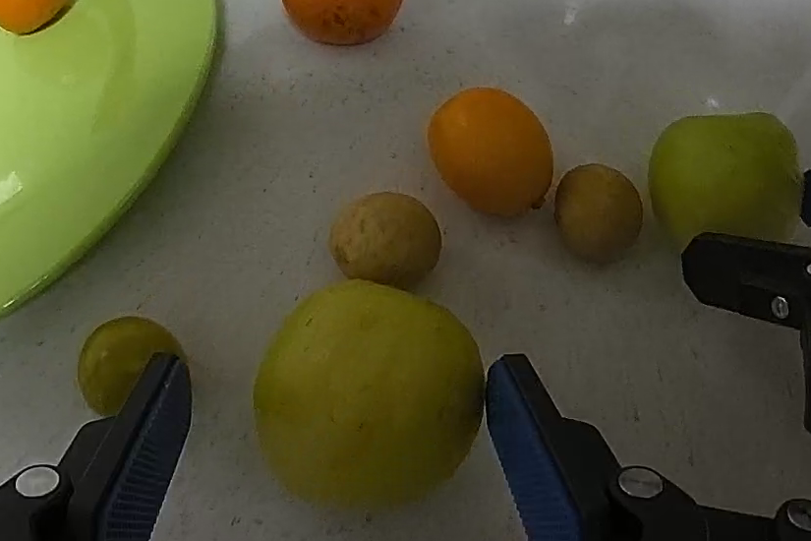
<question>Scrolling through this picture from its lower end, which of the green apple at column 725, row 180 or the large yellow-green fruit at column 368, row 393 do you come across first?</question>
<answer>The large yellow-green fruit</answer>
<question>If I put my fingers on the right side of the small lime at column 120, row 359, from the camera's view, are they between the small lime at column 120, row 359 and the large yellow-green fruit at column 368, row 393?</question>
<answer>Yes</answer>
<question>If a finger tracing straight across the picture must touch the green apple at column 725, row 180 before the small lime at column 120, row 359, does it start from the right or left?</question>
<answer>Right</answer>
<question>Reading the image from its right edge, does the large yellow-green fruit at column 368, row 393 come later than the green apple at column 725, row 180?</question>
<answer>Yes</answer>
